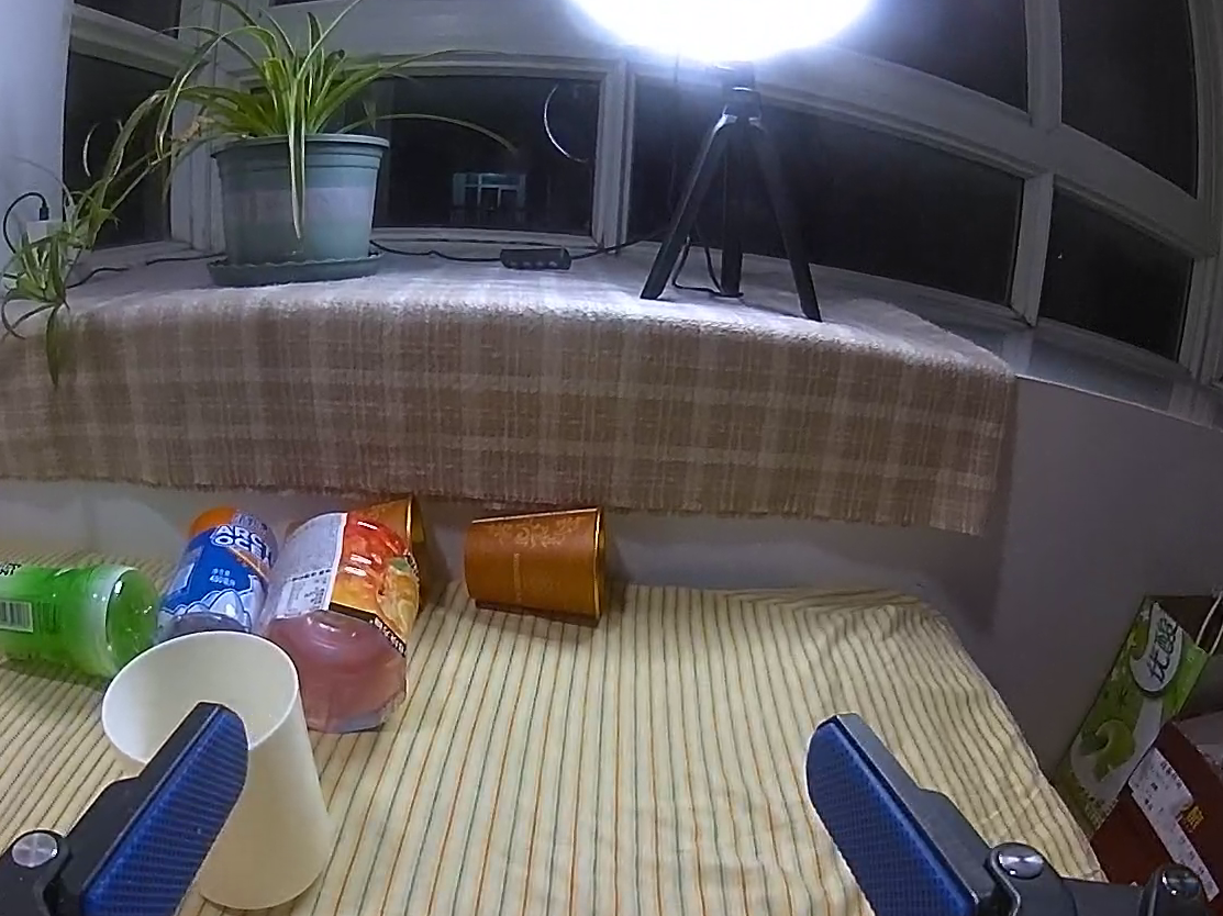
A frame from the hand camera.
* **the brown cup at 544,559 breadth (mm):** 61
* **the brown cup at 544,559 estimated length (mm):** 87
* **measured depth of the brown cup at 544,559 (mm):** 409
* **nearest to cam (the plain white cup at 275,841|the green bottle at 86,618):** plain white cup
